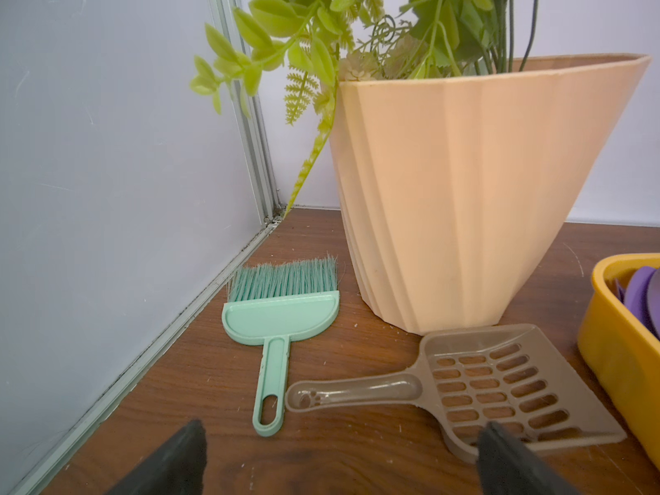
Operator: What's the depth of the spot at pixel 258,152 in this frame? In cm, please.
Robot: 50.6 centimetres, roughly.
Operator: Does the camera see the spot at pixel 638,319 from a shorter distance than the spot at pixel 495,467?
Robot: no
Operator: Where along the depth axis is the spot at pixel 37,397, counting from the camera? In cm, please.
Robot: Maybe 23.3 centimetres.
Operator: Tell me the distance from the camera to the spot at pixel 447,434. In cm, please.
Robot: Its depth is about 16.6 centimetres.
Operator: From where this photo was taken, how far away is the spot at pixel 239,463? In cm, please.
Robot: I'd estimate 17.8 centimetres.
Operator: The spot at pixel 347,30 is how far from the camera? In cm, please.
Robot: I'd say 15.2 centimetres.
